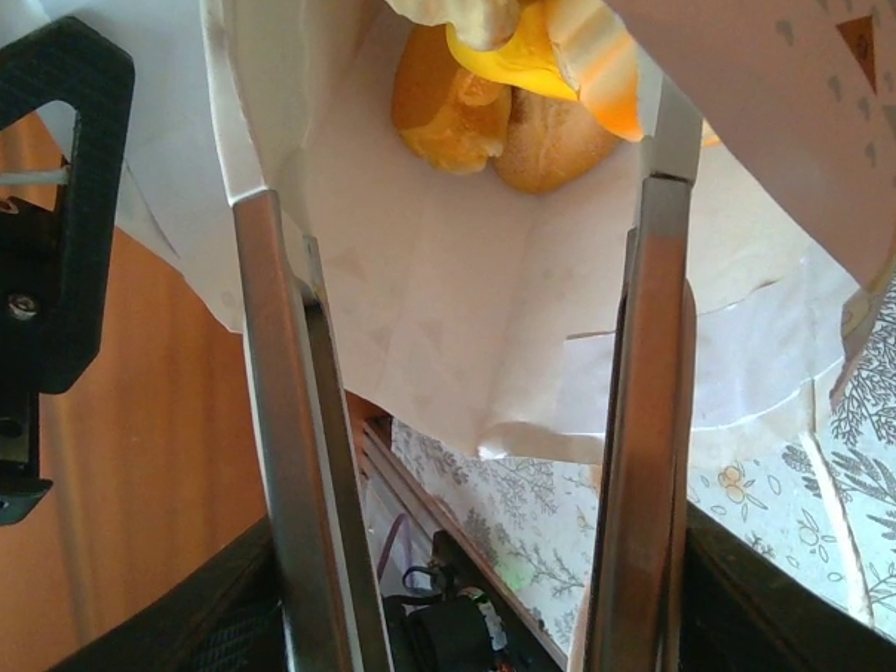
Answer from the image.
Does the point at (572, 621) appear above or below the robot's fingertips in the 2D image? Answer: Below
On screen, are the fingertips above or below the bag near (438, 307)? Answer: Below
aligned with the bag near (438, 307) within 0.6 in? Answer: No
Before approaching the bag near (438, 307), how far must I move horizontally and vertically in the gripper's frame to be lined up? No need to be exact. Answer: Left 0.01 m, down 0.03 m
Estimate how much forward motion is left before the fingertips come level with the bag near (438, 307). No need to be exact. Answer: 0.15 m
